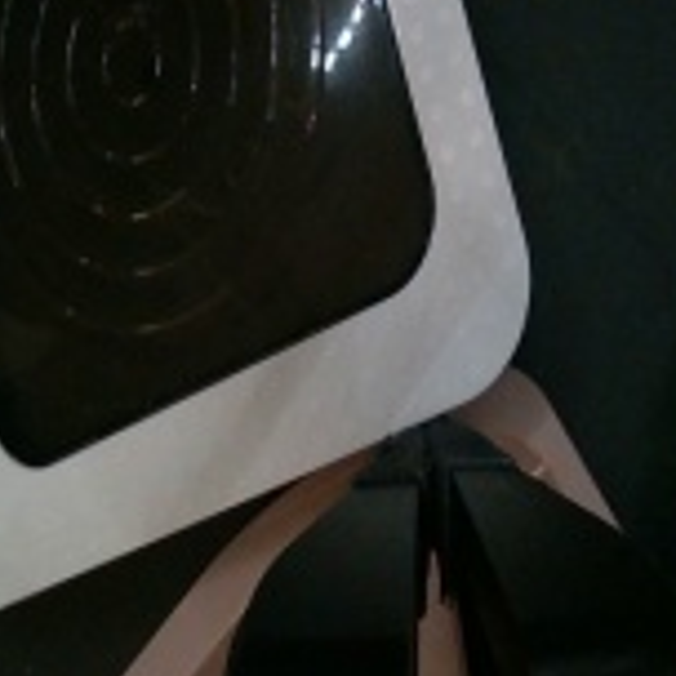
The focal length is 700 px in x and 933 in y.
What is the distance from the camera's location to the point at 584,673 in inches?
2.73

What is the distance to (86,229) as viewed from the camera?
0.157 metres

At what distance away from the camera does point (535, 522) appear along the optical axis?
0.094 metres

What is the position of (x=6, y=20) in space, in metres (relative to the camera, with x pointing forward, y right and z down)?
(0.165, -0.075, -0.054)

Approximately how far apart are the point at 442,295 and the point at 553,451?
0.040 m

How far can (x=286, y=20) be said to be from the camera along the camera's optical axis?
143 mm

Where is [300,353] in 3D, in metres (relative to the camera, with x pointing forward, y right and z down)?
(0.138, -0.007, 0.002)

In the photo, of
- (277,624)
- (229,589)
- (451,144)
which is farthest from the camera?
(229,589)

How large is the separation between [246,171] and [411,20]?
0.131 feet

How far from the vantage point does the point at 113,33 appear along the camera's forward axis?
0.157 metres

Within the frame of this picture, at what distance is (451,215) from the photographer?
130 millimetres

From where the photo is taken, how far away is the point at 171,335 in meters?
0.149

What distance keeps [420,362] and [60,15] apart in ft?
0.332

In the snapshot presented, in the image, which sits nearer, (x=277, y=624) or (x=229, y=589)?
(x=277, y=624)

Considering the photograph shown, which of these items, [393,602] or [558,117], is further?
[558,117]

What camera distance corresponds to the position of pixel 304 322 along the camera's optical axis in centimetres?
13.9

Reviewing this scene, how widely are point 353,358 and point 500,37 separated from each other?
7.3cm

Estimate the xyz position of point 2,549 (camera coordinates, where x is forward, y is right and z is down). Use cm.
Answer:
(15.8, -7.4, 3.5)

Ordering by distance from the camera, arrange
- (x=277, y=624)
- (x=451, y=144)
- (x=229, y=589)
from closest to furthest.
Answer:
(x=277, y=624) → (x=451, y=144) → (x=229, y=589)

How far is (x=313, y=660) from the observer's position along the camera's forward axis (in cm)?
7.3

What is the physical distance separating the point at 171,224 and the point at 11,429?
0.051m

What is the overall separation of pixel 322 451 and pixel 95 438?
0.051 meters
